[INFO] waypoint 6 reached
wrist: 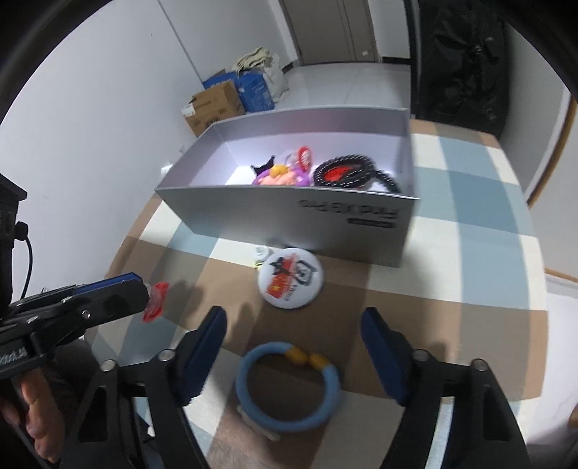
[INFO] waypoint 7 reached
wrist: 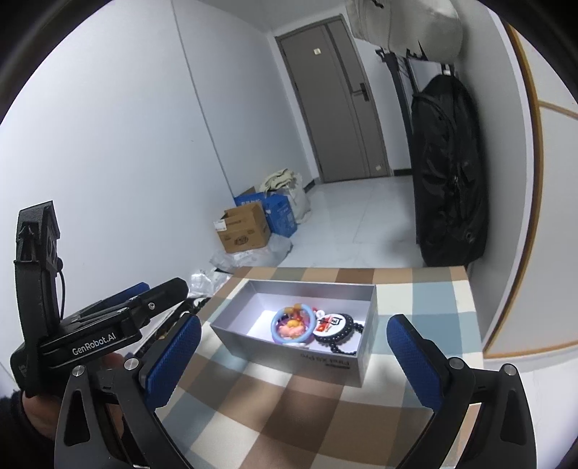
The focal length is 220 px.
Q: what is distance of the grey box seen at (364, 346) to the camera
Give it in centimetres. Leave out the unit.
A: 19
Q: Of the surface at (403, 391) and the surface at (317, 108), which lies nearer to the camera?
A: surface at (403, 391)
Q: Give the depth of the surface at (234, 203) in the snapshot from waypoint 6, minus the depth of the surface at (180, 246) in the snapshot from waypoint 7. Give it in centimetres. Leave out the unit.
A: -95
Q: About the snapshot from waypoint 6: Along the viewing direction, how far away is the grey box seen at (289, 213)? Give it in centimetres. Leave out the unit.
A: 12
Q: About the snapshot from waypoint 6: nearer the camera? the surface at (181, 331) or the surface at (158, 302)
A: surface at (158, 302)
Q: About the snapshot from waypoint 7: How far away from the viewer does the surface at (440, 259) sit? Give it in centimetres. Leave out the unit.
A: 43
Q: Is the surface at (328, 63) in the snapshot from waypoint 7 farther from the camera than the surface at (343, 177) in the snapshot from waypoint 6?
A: yes
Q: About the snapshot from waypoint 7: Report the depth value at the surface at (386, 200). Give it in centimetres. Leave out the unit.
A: 166
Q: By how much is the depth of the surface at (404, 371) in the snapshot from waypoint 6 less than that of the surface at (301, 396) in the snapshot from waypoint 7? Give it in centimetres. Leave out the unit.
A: 14
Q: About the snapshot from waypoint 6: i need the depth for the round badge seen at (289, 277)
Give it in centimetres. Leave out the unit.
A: 14
